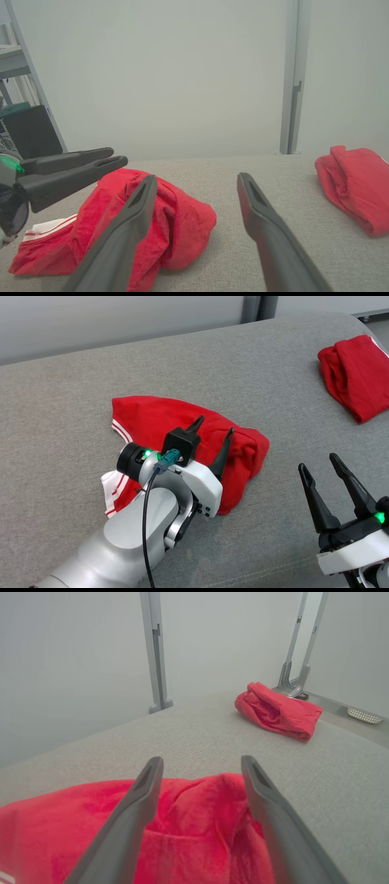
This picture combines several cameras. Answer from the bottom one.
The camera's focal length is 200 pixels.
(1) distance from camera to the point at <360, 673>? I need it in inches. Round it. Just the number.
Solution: 40
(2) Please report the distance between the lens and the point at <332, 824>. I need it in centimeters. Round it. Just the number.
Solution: 23
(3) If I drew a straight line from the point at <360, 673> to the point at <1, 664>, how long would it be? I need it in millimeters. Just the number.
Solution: 1426
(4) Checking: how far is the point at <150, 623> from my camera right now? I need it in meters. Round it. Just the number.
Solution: 0.64
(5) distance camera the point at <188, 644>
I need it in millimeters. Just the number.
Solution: 763
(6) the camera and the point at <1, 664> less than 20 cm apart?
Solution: no
